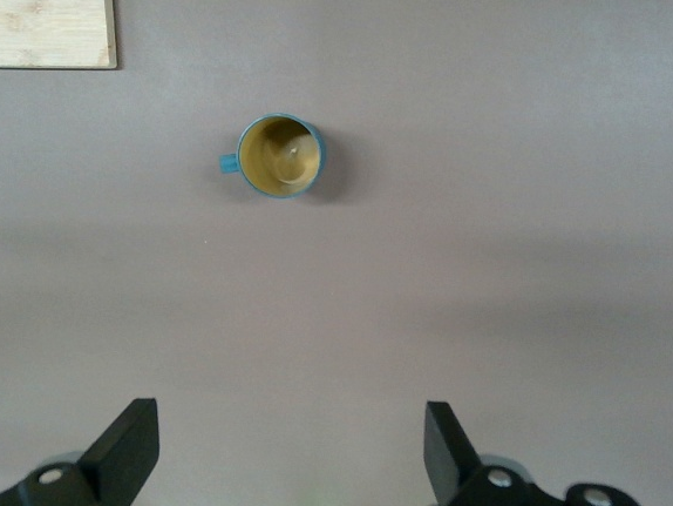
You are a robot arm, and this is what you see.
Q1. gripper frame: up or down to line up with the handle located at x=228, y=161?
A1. In the tool frame, pointing straight at the handle located at x=228, y=161 requires the gripper to move up.

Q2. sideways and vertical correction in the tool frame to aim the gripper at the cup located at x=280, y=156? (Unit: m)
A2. Aligning the claw with the cup located at x=280, y=156 in the gripper's own frame takes 0.039 meters to the left and 0.121 meters up.

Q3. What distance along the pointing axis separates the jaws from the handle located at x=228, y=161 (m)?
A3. The along-axis distance from the fingertips to the handle located at x=228, y=161 works out to 0.375 meters.

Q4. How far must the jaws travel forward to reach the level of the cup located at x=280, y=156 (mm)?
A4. To be level with the cup located at x=280, y=156, the gripper must still advance 386 millimeters.

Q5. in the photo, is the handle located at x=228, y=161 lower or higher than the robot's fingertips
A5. The handle located at x=228, y=161 is higher in the photo.

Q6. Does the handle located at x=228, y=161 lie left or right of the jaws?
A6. The lateral correction needed for the handle located at x=228, y=161 is to the left.

